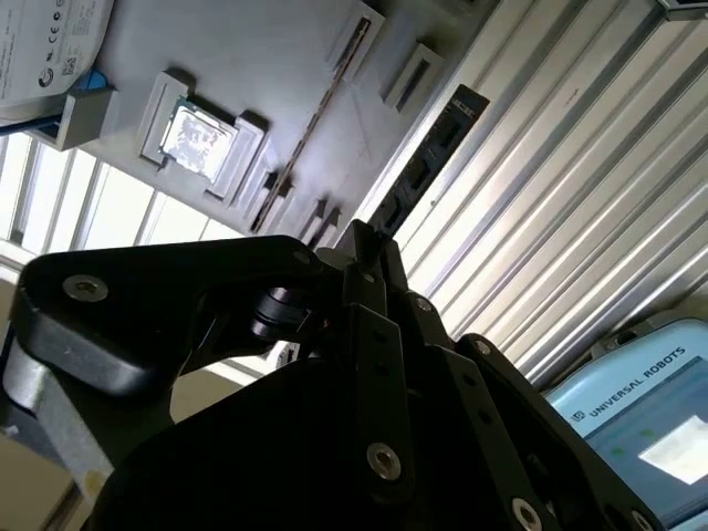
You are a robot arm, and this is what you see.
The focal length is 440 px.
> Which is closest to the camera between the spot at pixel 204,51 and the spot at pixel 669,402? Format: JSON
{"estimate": "spot at pixel 204,51"}
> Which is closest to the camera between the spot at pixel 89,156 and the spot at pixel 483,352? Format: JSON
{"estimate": "spot at pixel 483,352"}
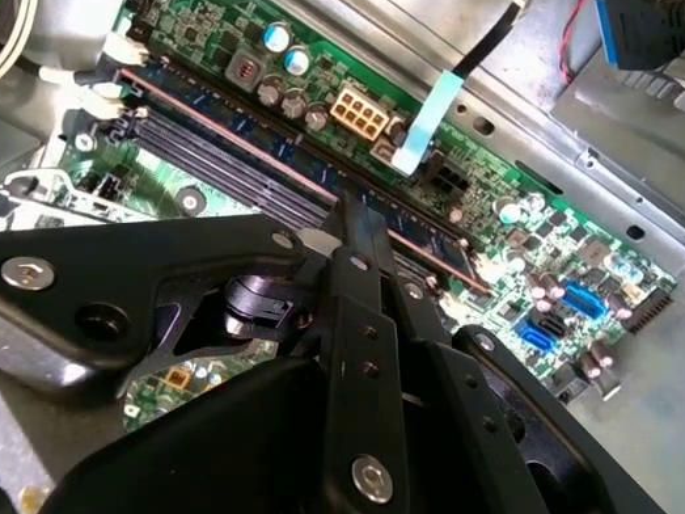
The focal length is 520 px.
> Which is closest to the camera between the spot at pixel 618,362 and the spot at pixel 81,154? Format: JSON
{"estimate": "spot at pixel 81,154"}
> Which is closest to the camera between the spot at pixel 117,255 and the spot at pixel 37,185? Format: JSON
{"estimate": "spot at pixel 117,255"}
